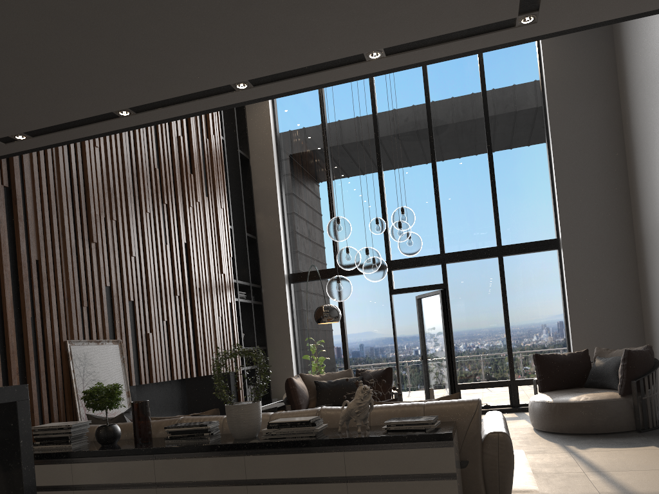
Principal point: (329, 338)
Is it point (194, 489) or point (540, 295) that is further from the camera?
point (540, 295)

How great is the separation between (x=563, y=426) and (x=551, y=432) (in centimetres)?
27

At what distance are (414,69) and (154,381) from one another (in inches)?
258

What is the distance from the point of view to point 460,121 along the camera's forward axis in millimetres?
8825

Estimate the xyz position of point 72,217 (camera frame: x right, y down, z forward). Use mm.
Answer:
(-2225, -1047, 4876)

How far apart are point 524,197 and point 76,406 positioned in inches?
274

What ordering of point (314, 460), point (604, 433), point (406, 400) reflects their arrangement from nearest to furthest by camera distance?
point (314, 460) < point (604, 433) < point (406, 400)

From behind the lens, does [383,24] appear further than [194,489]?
No

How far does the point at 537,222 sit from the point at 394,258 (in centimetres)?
223

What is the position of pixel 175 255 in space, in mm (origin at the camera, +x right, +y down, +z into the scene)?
(-1767, -959, 6456)

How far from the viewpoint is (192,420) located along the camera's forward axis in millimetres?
3732

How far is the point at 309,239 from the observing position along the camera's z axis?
9482mm

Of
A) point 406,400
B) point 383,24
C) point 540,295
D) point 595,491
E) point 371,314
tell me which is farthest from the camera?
point 406,400

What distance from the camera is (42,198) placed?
4.56 metres

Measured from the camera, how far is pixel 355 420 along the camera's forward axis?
10.3ft

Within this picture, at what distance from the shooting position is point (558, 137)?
323 inches

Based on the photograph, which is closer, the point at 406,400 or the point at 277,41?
the point at 277,41

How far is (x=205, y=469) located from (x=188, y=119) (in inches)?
211

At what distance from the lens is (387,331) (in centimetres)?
914

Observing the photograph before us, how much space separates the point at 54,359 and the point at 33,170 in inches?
59.4

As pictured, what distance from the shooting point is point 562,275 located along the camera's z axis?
27.4 ft

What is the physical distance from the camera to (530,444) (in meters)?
5.90

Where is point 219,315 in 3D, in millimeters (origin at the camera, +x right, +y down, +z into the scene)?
(-1457, -306, 7438)
